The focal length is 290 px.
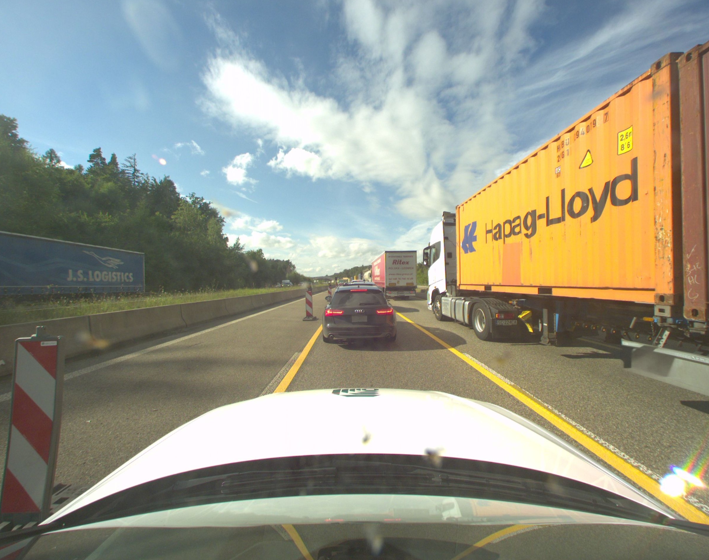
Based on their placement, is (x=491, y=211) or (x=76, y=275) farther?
(x=76, y=275)

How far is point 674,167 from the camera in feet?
9.69

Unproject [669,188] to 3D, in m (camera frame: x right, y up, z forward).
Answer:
(3.26, 0.93, 3.00)

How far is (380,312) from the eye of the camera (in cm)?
660

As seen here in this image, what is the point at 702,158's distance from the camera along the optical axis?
2737mm

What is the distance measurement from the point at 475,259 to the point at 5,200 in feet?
108

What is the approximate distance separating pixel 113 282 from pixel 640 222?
1050 inches

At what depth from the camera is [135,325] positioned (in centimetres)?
794

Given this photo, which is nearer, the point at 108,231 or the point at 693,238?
the point at 693,238

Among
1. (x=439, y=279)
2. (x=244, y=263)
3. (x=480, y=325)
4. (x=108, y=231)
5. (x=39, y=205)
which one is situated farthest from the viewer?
(x=244, y=263)

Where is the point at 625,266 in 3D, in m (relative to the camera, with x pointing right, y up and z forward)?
(3.30, 0.17, 3.52)

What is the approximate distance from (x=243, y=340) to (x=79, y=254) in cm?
1797

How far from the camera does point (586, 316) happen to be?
5.36 meters

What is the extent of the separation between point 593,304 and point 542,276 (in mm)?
1161

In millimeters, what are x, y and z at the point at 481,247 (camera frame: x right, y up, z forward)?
(3250, 812, 7391)

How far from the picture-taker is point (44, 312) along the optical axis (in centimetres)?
643

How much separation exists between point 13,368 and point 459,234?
10384mm

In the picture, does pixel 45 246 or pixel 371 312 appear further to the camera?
pixel 45 246

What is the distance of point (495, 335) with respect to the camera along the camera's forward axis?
668 cm

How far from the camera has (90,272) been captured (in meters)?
18.6

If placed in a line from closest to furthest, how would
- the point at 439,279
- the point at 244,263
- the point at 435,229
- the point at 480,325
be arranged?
1. the point at 480,325
2. the point at 439,279
3. the point at 435,229
4. the point at 244,263

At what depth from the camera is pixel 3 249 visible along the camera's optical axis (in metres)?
13.9

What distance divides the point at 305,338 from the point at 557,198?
6167 millimetres
